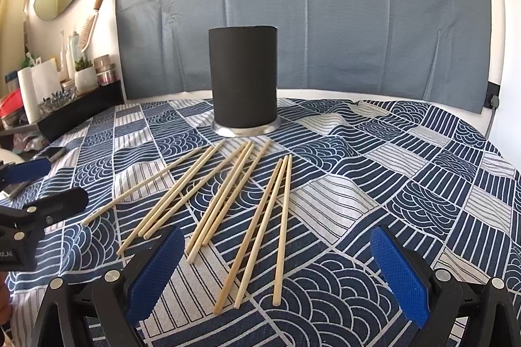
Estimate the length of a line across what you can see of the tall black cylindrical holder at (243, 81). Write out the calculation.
Physical size ≈ 10.1 cm
Edges: (211, 82), (277, 80)
Size in pixels = √((277 - 211)² + (82 - 80)²) = 66 px
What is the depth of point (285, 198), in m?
0.216
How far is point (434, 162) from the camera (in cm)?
27.4
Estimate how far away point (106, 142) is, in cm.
34.4
